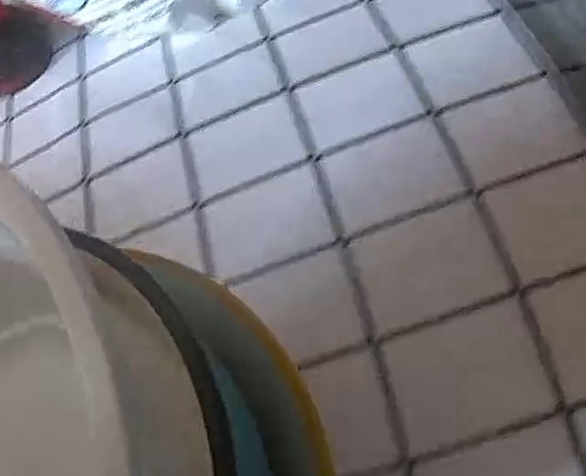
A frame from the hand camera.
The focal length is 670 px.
**How far does the camera sit from the surface at (435,354)?**
195 millimeters.

**From the camera, how far is the surface at (578,43)?**
229 millimeters.

**Quick one: the surface at (539,0) or the surface at (475,395), which is farther out from the camera?**
The surface at (539,0).

**Give the depth of the surface at (501,67) relative to the camera.**
245 millimeters.

